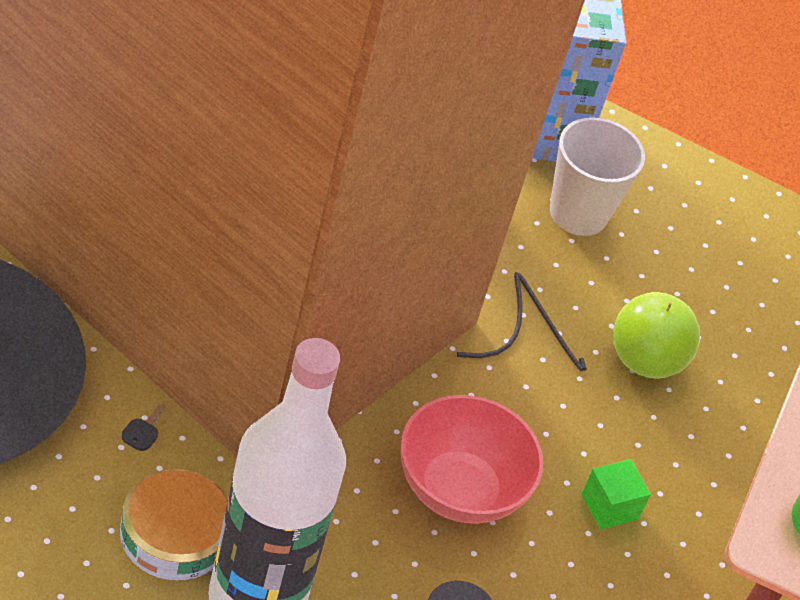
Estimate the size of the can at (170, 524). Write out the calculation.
Real size ≈ 8.6 cm
Edges: (159, 577), (182, 470)
Size in pixels = sqrt((182 - 159)^2 + (577 - 470)^2) = 109 px
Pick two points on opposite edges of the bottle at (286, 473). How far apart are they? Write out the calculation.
Real size ≈ 7.3 cm
Edges: (236, 462), (339, 485)
Size in pixels = sqrt((339 - 236)^2 + (485 - 462)^2) = 106 px
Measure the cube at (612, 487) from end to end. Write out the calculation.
Real size ≈ 5.4 cm
Edges: (601, 466), (630, 521)
Size in pixels = sqrt((630 - 601)^2 + (521 - 466)^2) = 62 px
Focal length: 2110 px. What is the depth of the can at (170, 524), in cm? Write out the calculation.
Distance from the camera = focal length * real size / size in pixels = 2110 * 8.6 / 109 = 166.5 cm
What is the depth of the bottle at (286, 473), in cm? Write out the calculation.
Distance from the camera = focal length * real size / size in pixels = 2110 * 7.3 / 106 = 145.3 cm
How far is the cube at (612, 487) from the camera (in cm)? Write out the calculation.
Distance from the camera = focal length * real size / size in pixels = 2110 * 5.4 / 62 = 183.8 cm
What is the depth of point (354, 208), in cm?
147.4
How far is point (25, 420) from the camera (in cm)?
167.5
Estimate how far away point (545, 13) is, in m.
1.513
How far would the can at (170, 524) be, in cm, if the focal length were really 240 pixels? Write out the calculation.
Distance from the camera = focal length * real size / size in pixels = 240 * 8.6 / 109 = 18.9 cm
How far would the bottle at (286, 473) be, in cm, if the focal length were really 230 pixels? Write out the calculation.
Distance from the camera = focal length * real size / size in pixels = 230 * 7.3 / 106 = 15.8 cm
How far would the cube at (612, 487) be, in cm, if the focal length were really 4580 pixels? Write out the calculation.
Distance from the camera = focal length * real size / size in pixels = 4580 * 5.4 / 62 = 398.9 cm
